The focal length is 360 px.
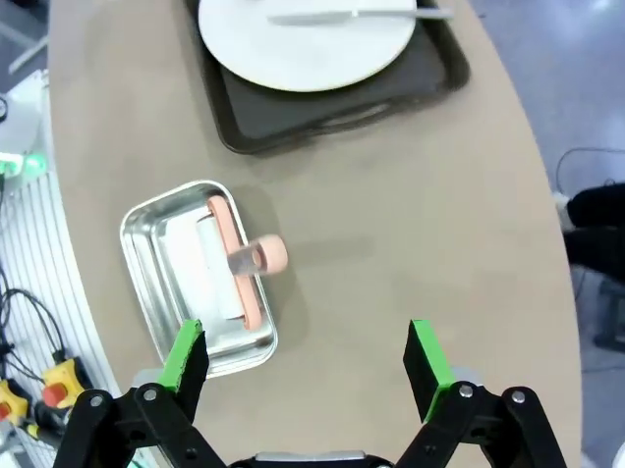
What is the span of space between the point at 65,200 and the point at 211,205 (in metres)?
0.241

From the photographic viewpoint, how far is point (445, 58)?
0.361m

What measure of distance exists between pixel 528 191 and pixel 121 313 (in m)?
0.511

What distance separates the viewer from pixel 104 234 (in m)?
0.389

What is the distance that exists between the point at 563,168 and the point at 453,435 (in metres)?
1.480

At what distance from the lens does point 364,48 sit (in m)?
0.357

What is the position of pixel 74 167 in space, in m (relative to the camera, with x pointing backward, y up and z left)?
(-0.393, 0.089, 0.313)

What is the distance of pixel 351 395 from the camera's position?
1.235ft

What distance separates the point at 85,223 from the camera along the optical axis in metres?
0.391

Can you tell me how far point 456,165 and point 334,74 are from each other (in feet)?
0.547

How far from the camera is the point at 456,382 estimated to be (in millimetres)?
97

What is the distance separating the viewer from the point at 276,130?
377 millimetres

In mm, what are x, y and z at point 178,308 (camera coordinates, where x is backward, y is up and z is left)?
(-378, -84, 151)

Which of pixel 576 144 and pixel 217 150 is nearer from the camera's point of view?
pixel 217 150

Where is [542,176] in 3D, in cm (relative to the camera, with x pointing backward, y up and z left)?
(-36.6, 7.1, -27.8)

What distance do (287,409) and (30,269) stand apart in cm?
56.9

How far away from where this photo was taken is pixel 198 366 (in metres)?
0.122

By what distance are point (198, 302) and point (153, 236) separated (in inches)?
3.54

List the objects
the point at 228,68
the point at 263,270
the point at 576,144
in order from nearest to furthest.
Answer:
the point at 263,270, the point at 228,68, the point at 576,144

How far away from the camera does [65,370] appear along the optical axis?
488mm

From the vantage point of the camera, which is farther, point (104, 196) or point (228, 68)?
point (104, 196)

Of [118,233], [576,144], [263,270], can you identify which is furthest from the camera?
[576,144]

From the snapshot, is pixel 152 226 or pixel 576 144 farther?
pixel 576 144
